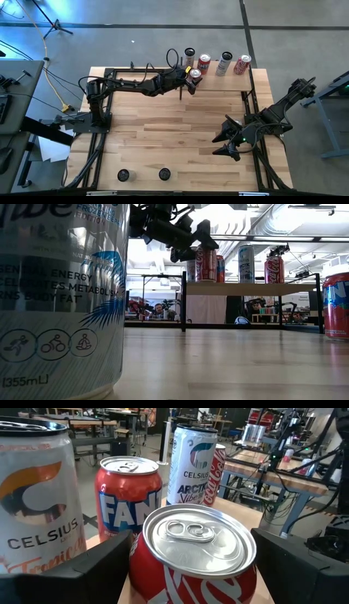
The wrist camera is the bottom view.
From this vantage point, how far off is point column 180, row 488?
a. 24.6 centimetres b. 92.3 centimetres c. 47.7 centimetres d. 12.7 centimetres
a. 24.6 centimetres

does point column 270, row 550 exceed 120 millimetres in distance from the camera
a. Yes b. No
b. No

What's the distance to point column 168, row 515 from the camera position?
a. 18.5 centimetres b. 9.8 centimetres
b. 9.8 centimetres

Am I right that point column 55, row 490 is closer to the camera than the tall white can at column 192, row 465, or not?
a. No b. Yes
b. Yes

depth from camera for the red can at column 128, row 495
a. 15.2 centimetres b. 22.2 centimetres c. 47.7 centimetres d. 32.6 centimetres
a. 15.2 centimetres

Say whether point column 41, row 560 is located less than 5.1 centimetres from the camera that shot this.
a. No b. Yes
a. No

